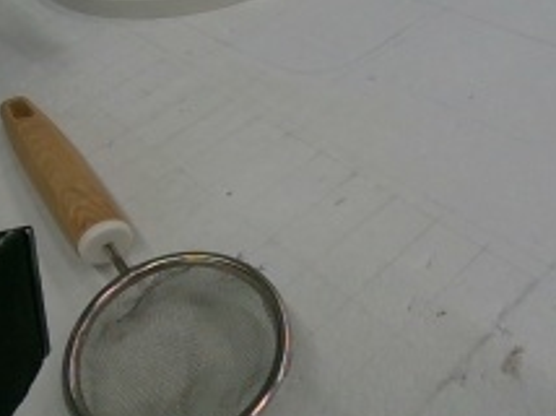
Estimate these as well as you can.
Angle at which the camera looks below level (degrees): 46
